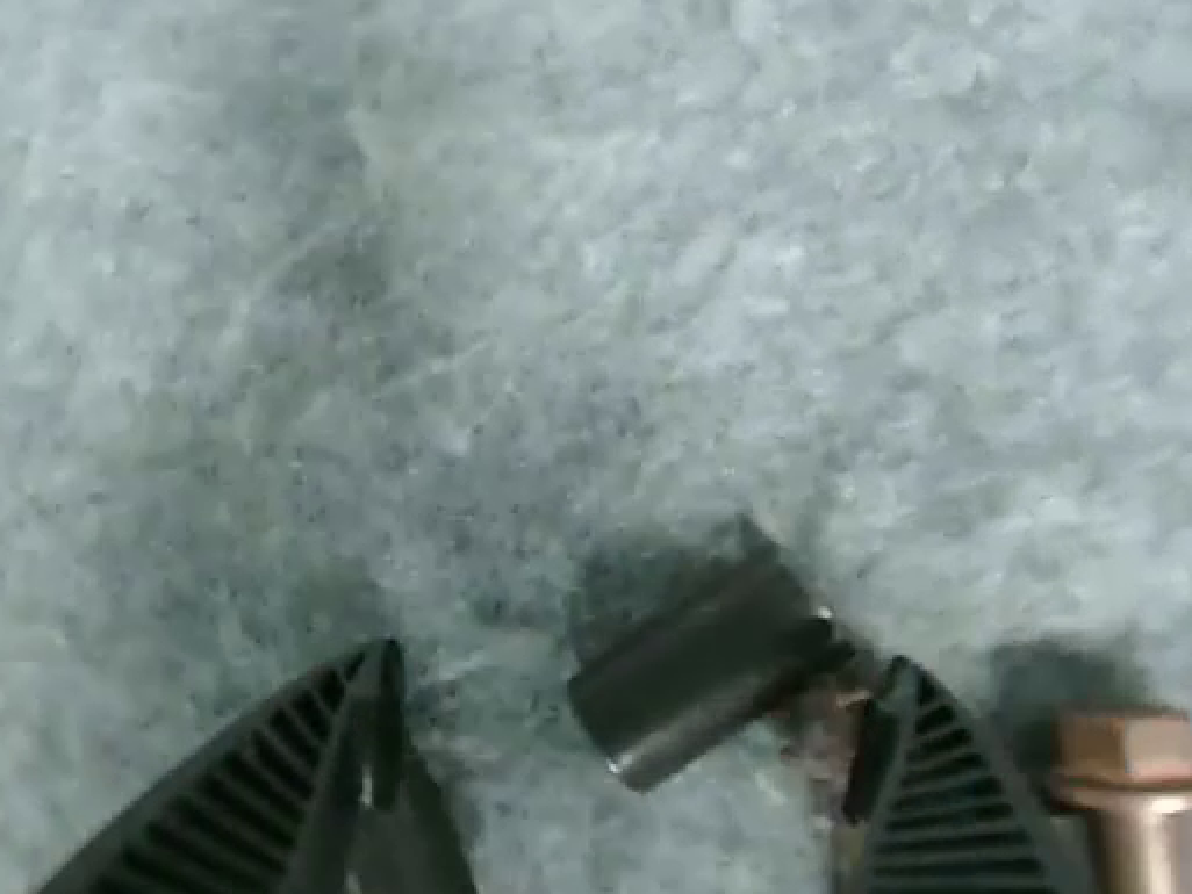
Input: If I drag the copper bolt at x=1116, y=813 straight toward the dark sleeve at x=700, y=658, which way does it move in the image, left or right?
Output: left
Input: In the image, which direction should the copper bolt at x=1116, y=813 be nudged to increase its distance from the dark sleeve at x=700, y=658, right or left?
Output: right
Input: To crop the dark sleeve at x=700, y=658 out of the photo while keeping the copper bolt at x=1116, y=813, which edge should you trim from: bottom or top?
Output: top
